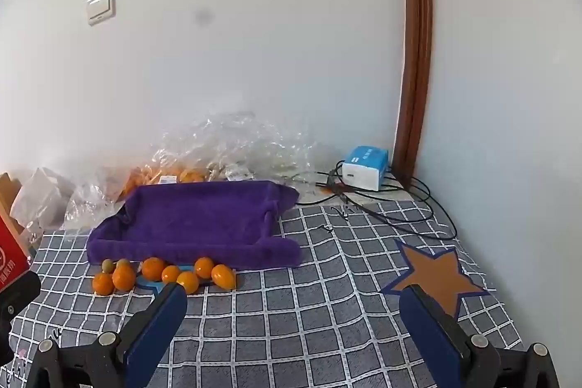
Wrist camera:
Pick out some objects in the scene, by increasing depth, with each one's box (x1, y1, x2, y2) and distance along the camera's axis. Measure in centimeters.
1. orange fruit: [92, 272, 114, 296], 31.5 cm
2. orange fruit: [112, 264, 136, 291], 32.3 cm
3. orange fruit: [176, 271, 200, 295], 33.8 cm
4. orange fruit: [161, 265, 181, 283], 34.5 cm
5. orange fruit: [141, 257, 165, 282], 34.7 cm
6. orange fruit: [211, 264, 236, 290], 34.9 cm
7. orange fruit: [194, 257, 214, 280], 36.0 cm
8. purple fabric tray: [87, 181, 300, 269], 47.0 cm
9. clear plastic bag: [62, 167, 130, 232], 48.3 cm
10. blue and white box: [342, 146, 388, 191], 55.6 cm
11. black cable: [297, 160, 458, 241], 59.9 cm
12. clear plastic bag: [123, 112, 313, 197], 60.3 cm

